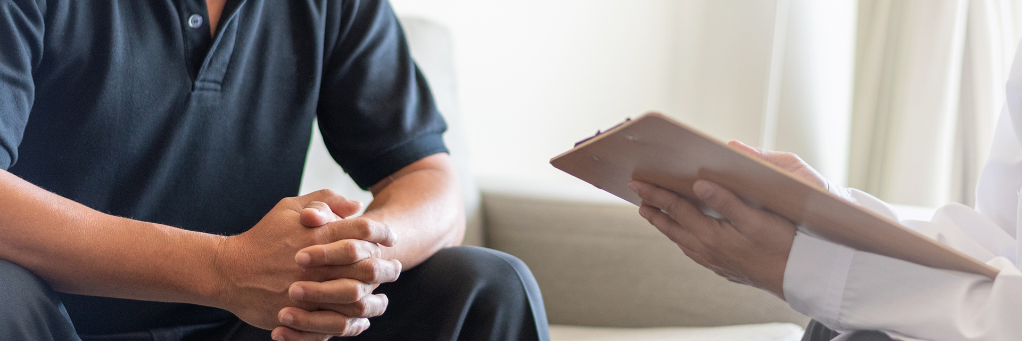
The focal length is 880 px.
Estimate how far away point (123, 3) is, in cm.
79.9
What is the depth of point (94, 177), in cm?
78.7
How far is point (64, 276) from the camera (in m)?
0.679
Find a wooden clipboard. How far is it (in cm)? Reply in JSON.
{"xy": [749, 180], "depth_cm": 60.1}
